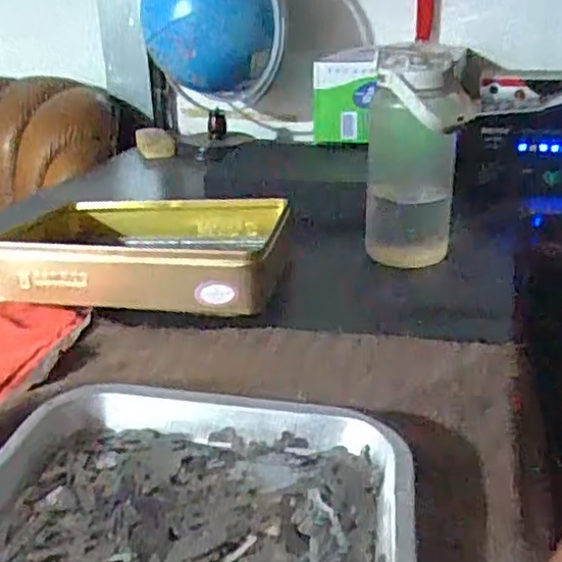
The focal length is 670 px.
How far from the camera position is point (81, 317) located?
68.0cm

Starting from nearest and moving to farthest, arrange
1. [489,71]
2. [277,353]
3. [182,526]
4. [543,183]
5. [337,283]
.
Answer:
[182,526] < [277,353] < [337,283] < [543,183] < [489,71]

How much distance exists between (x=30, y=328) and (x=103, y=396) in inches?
8.00

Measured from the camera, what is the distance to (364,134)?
3.624 feet

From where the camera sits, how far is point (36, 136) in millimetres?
1448

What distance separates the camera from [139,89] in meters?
1.554

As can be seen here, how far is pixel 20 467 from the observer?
0.443m

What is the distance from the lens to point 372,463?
454mm

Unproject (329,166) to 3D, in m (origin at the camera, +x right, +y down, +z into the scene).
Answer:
(0.087, -0.203, 1.188)

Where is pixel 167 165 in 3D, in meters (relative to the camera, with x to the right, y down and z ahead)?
(-0.233, -0.237, 1.365)

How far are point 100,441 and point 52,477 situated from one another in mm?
47

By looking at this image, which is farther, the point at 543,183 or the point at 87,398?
the point at 543,183

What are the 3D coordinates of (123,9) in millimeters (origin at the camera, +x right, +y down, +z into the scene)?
(-324, -560, 1354)

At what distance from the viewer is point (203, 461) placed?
46.9cm

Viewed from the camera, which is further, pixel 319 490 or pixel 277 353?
pixel 277 353

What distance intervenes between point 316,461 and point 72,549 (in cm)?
16.8

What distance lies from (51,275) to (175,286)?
129 millimetres

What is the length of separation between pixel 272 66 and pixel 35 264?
36.69 inches

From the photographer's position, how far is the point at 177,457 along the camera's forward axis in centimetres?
47.3

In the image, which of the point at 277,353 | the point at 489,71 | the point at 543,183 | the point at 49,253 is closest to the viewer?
the point at 277,353

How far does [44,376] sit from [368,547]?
31.4 centimetres

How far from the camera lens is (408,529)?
384mm

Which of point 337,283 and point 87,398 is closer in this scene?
point 87,398
